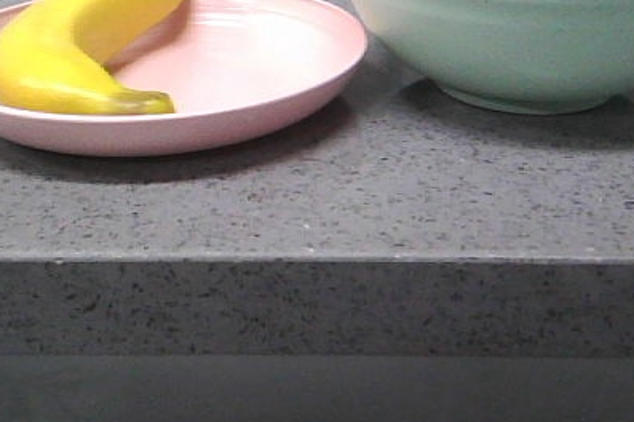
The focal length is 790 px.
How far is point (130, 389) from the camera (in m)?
0.297
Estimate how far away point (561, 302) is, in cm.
25.6
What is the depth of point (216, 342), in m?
0.263
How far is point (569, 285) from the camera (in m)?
0.254
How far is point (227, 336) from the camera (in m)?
0.262
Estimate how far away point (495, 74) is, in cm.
31.1
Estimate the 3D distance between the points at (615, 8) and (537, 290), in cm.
10.6
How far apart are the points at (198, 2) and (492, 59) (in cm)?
21.2
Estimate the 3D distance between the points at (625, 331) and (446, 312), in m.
0.060
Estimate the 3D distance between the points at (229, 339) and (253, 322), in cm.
1.1
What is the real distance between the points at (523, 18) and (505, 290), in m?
0.100
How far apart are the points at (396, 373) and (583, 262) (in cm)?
8.4
